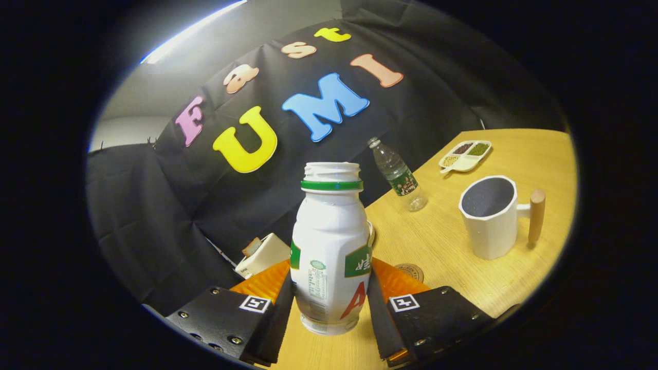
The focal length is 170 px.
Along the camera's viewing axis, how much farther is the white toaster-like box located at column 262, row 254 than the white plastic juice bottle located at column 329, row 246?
33.2cm.
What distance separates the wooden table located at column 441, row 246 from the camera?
23.4cm.
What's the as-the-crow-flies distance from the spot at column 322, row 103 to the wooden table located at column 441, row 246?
82.1cm.
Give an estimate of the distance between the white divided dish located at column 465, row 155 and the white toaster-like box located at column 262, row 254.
71.1cm.
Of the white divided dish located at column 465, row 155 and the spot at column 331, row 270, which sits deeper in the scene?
The white divided dish located at column 465, row 155.
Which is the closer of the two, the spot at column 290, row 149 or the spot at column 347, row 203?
The spot at column 347, row 203.
